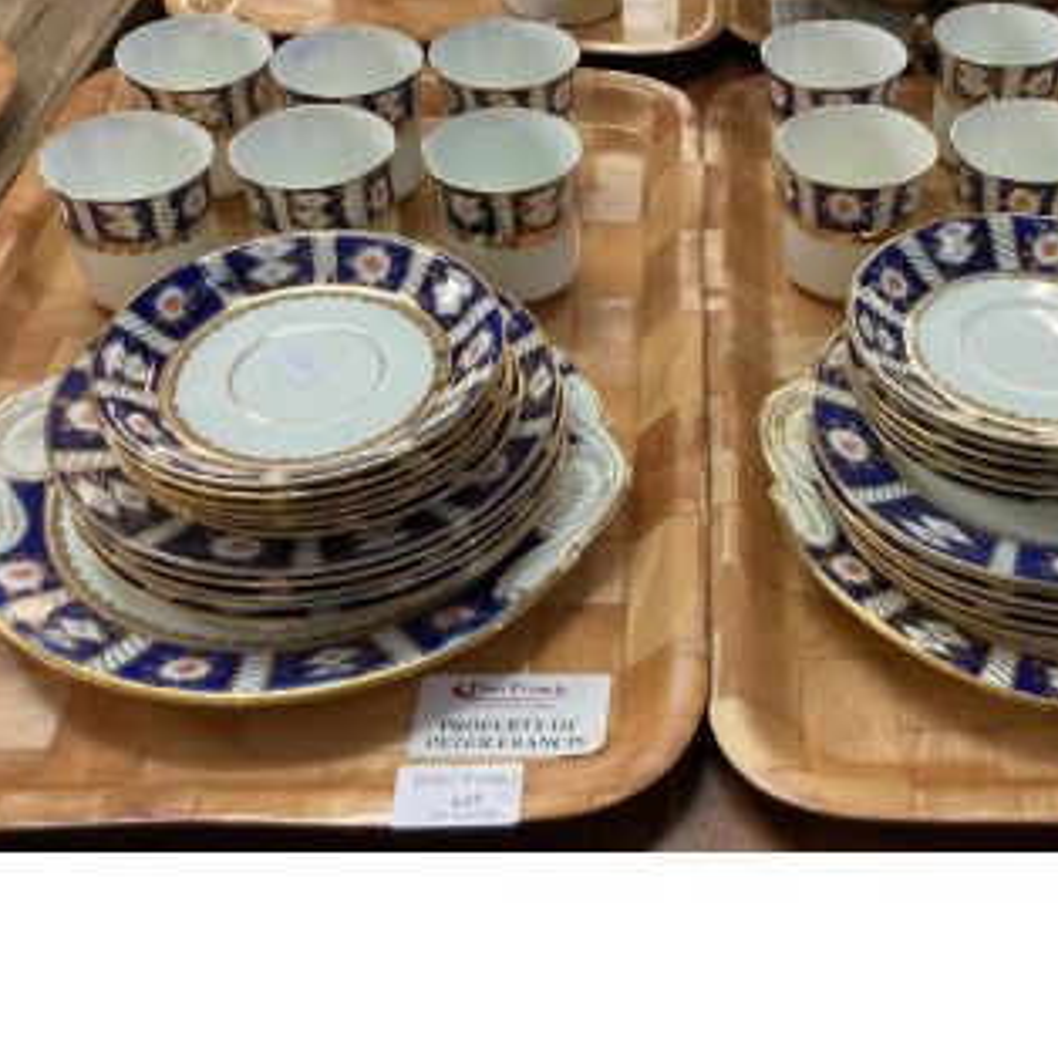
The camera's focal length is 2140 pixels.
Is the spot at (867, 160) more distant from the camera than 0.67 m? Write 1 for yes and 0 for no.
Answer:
1
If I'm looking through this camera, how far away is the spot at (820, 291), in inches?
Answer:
Looks like 35.3 in.
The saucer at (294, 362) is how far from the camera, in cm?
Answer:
Approximately 75.5 cm.
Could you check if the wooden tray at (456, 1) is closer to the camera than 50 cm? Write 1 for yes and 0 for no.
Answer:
0
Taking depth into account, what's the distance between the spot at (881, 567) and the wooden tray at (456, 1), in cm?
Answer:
I'd say 49.7 cm.
